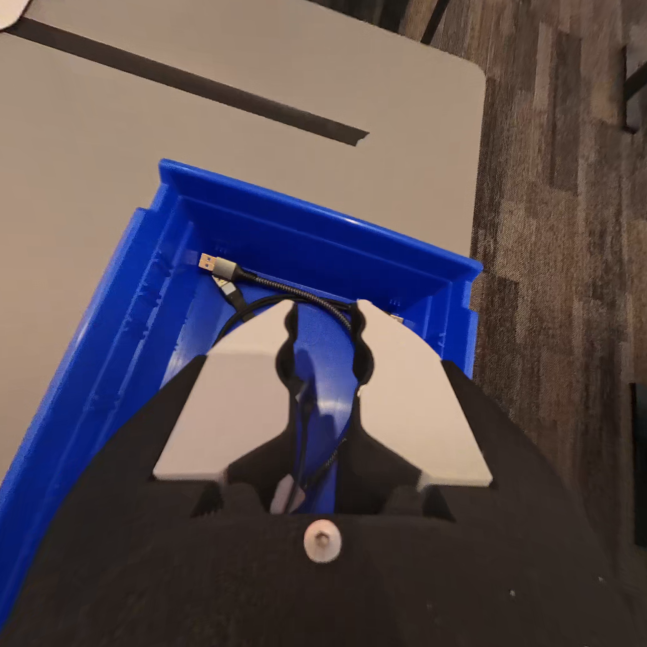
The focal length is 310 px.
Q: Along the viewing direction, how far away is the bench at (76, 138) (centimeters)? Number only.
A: 28.6
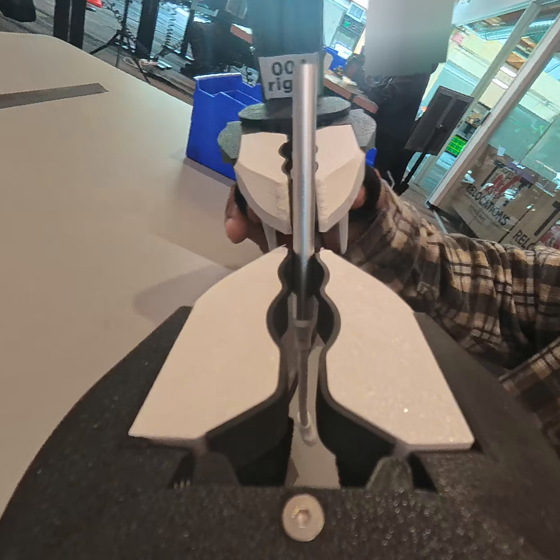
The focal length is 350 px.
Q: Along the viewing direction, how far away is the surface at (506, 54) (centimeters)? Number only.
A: 402.3
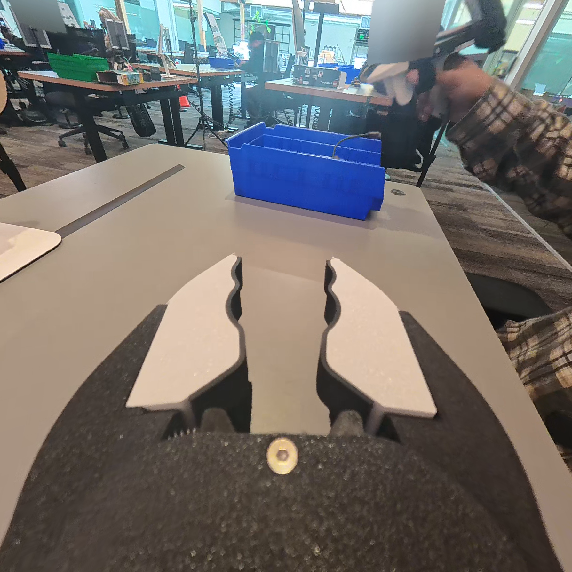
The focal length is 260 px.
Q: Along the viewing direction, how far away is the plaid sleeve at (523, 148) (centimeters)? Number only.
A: 37.5
